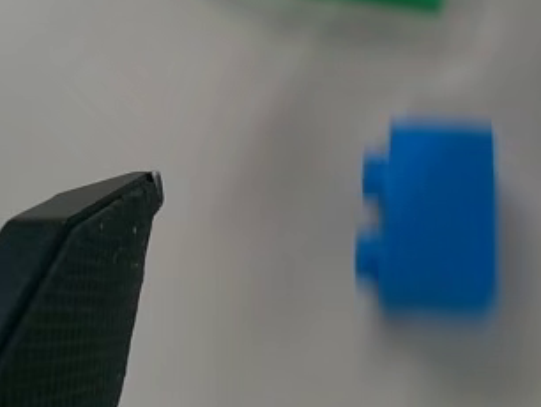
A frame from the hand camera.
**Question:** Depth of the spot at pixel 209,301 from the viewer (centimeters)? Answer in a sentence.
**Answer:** Looking through the camera, the spot at pixel 209,301 is about 12.5 cm away.

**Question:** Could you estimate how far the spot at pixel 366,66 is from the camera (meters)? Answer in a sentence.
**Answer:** The estimated depth of the spot at pixel 366,66 from the camera is 0.146 m.

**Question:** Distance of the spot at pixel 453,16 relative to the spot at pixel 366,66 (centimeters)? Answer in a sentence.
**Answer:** The spot at pixel 366,66 and the spot at pixel 453,16 are 2.3 cm apart.

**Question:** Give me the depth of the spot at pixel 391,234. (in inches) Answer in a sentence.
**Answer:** The spot at pixel 391,234 appears at a camera distance of 4.4 in.

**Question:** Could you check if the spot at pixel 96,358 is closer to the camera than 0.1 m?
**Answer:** Yes

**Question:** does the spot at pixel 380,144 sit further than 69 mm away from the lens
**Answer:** Yes

